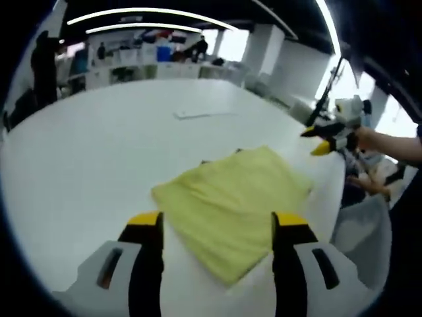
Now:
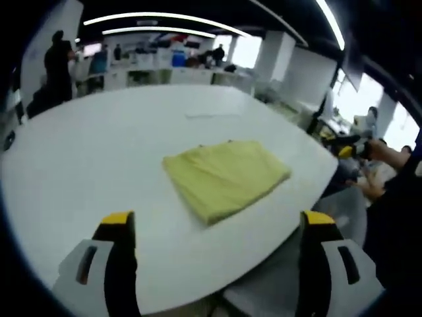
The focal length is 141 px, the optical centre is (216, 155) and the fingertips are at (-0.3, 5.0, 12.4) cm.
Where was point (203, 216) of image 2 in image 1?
[222, 275]
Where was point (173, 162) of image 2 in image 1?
[166, 192]
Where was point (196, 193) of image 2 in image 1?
[206, 242]
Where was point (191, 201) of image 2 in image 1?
[202, 255]
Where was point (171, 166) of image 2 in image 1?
[164, 199]
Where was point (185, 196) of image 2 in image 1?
[192, 248]
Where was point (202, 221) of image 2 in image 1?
[222, 281]
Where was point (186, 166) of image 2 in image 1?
[186, 196]
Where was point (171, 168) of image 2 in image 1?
[165, 203]
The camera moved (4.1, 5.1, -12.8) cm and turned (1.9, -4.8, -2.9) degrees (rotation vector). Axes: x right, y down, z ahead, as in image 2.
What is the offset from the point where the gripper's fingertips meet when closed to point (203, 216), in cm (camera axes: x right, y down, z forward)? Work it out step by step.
Same point in image 1: (222, 275)
Lens distortion: too large to triangulate
Depth ≈ 27.0 cm
Right of the camera ≈ -2.7 cm
Down from the camera ≈ 12.5 cm
Offset = (right, down, depth) - fingertips = (-2.7, 12.5, 27.0) - (-0.3, 5.0, 12.4) = (-2.4, 7.5, 14.6) cm
Would closing now pinch that exact spot? no
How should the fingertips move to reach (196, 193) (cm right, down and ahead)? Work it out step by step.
Same point in image 1: (206, 242)
Lens distortion: too large to triangulate
Depth ≈ 30.7 cm
Right of the camera ≈ -4.5 cm
Down from the camera ≈ 8.5 cm
Offset = (right, down, depth) - fingertips = (-4.5, 8.5, 30.7) - (-0.3, 5.0, 12.4) = (-4.2, 3.5, 18.3) cm
Would closing now pinch that exact spot? no
